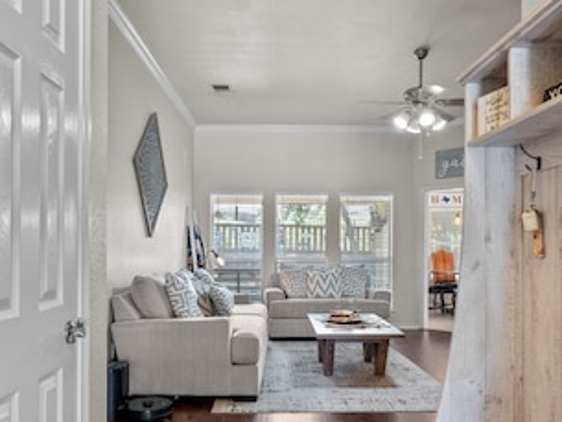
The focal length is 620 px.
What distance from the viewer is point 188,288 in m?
5.11

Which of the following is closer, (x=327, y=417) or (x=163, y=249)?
(x=327, y=417)

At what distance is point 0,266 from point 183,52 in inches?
174

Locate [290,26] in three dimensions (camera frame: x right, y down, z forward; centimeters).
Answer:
(7, -140, 487)

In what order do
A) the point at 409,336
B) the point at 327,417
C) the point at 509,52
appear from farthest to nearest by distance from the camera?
the point at 409,336
the point at 327,417
the point at 509,52

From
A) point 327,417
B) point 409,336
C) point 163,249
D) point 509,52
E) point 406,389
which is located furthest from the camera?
point 409,336

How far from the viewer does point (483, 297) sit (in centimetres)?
205

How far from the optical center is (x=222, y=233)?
8.84 meters

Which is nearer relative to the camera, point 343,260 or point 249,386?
point 249,386

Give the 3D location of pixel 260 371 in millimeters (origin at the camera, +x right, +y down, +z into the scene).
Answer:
(-154, 1228, 4705)

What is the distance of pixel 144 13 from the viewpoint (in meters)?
4.67

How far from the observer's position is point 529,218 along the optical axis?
1929 millimetres

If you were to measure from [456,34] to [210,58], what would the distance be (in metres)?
2.14

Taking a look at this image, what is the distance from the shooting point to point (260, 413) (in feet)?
13.6

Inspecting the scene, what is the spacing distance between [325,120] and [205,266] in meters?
2.52

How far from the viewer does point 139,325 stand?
448cm

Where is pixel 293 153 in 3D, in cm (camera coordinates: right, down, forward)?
(18, -79, 881)

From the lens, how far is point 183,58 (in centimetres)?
574

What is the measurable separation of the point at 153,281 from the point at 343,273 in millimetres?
3587

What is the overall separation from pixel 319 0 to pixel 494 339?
3.02 m

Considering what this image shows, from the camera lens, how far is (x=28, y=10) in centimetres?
159

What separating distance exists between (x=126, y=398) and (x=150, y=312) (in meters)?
0.66

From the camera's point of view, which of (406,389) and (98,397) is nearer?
(98,397)
